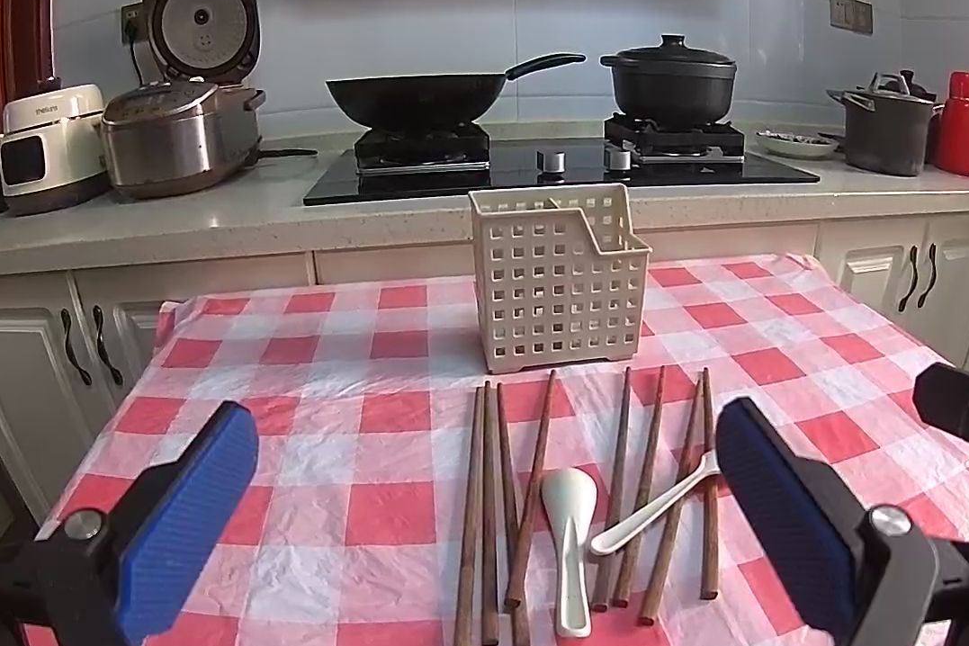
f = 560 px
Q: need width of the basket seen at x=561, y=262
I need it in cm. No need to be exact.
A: 15 cm or so.
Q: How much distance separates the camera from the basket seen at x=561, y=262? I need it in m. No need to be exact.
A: Its depth is about 0.46 m.
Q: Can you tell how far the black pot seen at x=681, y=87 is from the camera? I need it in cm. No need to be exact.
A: Maybe 87 cm.
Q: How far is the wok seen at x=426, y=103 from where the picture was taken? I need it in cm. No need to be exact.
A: The camera is 83 cm from the wok seen at x=426, y=103.
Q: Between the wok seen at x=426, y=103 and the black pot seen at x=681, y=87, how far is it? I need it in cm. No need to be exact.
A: The distance is about 42 cm.
